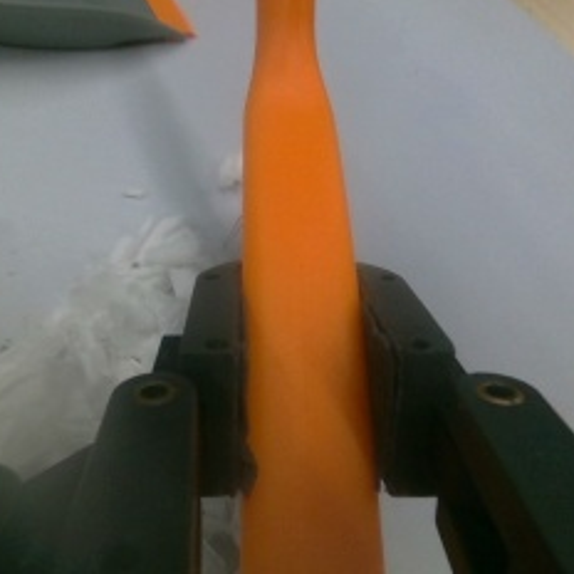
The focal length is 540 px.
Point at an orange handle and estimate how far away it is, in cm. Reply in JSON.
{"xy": [295, 228], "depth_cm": 9.5}
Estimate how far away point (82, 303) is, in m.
0.17
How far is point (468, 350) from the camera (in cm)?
17.8
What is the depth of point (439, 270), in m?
0.19
